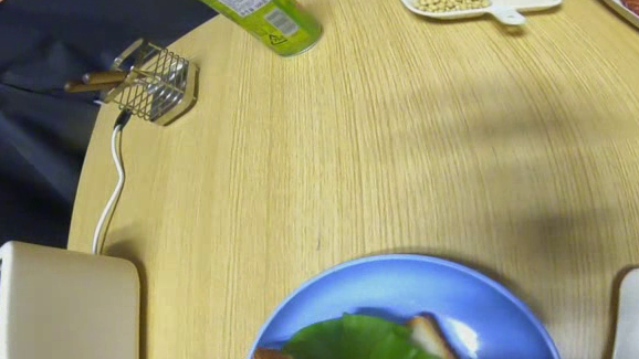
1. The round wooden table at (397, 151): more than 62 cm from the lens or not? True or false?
False.
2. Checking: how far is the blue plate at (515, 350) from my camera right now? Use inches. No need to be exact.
6 in.
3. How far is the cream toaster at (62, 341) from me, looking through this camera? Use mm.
233 mm.
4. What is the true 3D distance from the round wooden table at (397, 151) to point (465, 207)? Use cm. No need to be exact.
7 cm.
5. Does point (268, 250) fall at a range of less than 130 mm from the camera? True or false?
False.
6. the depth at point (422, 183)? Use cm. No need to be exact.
25 cm.
